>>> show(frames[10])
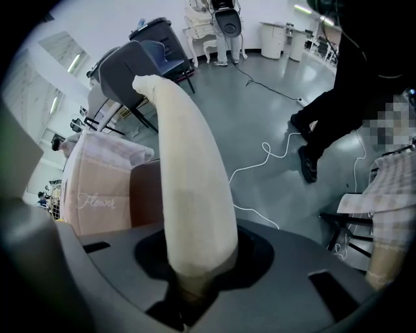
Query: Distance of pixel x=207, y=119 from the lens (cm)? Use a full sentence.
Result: From the look of it, pixel x=207, y=119 is 89.3 cm from the camera.
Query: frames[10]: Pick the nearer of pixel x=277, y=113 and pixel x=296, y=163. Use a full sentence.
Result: Between pixel x=277, y=113 and pixel x=296, y=163, the one closer to the camera is pixel x=296, y=163.
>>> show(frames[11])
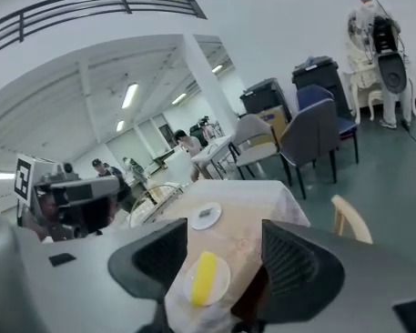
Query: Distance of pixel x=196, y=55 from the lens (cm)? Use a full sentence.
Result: The distance from the camera to pixel x=196, y=55 comes out to 175.1 cm.
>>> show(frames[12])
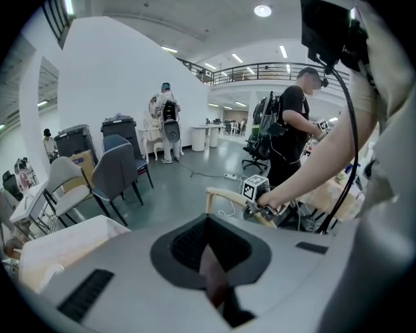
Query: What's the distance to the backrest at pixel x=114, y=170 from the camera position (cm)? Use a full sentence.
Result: The estimated depth of the backrest at pixel x=114, y=170 from the camera is 58.2 cm.
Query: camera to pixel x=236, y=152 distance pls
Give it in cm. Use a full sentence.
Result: From the lens, pixel x=236, y=152 is about 317.7 cm away.
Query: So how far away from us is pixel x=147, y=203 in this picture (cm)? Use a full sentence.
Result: From the viewpoint of this photo, pixel x=147, y=203 is 112.6 cm away.
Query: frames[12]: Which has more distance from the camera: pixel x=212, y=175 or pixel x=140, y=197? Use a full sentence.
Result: Of the pair pixel x=140, y=197 and pixel x=212, y=175, the one farther out is pixel x=212, y=175.
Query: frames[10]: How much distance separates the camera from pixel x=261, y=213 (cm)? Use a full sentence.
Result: In camera coordinates, pixel x=261, y=213 has a depth of 58.4 cm.
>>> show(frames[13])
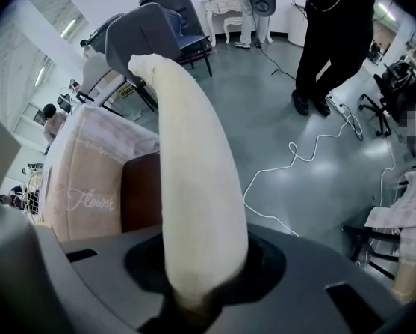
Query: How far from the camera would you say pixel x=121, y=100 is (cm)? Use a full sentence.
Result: The camera is separated from pixel x=121, y=100 by 130.3 cm.
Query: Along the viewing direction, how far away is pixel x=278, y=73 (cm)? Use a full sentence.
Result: Looking through the camera, pixel x=278, y=73 is about 87.9 cm away.
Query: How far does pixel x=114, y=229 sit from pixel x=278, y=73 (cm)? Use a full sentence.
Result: Pixel x=114, y=229 lies at a distance from pixel x=278, y=73 of about 174.0 cm.
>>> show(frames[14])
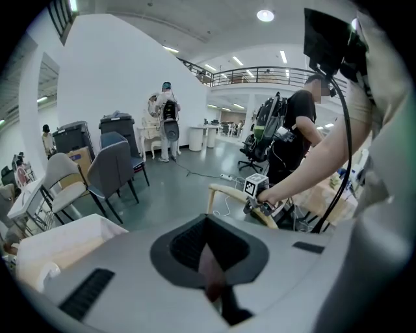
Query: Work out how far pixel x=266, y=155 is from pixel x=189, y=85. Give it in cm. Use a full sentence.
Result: The distance separating pixel x=266, y=155 and pixel x=189, y=85 is roughly 280.1 cm.
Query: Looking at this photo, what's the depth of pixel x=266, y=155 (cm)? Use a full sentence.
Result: The distance between the lens and pixel x=266, y=155 is 177.4 cm.
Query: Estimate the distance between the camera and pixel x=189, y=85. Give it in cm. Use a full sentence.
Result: Relative to the camera, pixel x=189, y=85 sits at a depth of 237.9 cm.
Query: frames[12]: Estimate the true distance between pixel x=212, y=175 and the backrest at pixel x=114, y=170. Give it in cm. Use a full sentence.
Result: Pixel x=212, y=175 and the backrest at pixel x=114, y=170 are 150.6 cm apart.
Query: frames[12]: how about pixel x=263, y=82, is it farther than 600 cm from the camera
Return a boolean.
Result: false
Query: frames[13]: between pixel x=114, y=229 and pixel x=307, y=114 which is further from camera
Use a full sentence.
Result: For pixel x=114, y=229 versus pixel x=307, y=114, the deeper object is pixel x=307, y=114.
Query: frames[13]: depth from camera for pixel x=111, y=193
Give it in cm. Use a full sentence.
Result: The image puts pixel x=111, y=193 at a depth of 32.7 cm.
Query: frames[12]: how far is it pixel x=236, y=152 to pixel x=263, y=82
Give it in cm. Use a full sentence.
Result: Pixel x=236, y=152 and pixel x=263, y=82 sit about 288.8 cm from each other.
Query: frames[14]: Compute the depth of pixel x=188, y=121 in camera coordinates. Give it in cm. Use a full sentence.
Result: The camera is separated from pixel x=188, y=121 by 284.8 cm.
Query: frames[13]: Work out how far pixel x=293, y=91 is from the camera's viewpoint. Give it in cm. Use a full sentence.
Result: Seen from the camera, pixel x=293, y=91 lies at a depth of 74.4 cm.
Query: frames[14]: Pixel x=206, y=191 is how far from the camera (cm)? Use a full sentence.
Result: Measured from the camera, pixel x=206, y=191 is 144.0 cm away.
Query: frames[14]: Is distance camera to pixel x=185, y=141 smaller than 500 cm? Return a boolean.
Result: true
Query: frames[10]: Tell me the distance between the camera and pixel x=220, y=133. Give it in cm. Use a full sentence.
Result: Pixel x=220, y=133 lies at roughly 81.6 cm from the camera.
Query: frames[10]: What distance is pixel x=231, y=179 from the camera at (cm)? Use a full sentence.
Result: The z-distance from the camera to pixel x=231, y=179 is 69.5 cm.
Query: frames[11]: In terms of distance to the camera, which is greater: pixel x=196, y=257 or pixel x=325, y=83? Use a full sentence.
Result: Looking at pixel x=196, y=257 and pixel x=325, y=83, the one further back is pixel x=325, y=83.
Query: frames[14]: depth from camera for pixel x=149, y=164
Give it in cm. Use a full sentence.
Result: Looking through the camera, pixel x=149, y=164 is about 195.6 cm away.
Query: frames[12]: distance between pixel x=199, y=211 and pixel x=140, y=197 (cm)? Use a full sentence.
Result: From pixel x=199, y=211 to pixel x=140, y=197 it is 73.7 cm.
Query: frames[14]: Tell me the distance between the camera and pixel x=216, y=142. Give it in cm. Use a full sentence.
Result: Pixel x=216, y=142 has a depth from the camera of 430.5 cm.
